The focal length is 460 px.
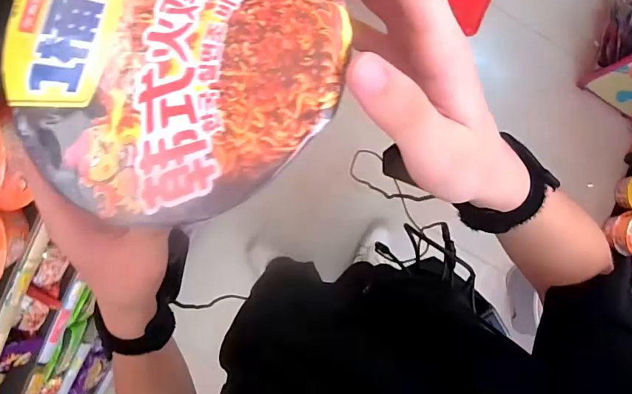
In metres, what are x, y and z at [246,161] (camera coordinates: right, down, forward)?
(-0.025, -0.013, 0.161)

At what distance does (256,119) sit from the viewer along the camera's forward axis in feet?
0.524

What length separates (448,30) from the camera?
167mm

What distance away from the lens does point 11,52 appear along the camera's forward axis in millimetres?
160

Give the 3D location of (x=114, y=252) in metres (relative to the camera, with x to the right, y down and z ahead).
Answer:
(-0.106, 0.031, 0.223)

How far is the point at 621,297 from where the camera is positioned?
27.5cm

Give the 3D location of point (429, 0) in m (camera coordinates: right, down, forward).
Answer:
(0.045, -0.076, 0.163)

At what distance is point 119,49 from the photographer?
16.0 centimetres

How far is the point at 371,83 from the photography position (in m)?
0.152

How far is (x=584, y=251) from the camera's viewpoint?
31.4 centimetres

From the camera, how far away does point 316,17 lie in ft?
0.503

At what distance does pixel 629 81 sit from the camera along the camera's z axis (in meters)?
1.104
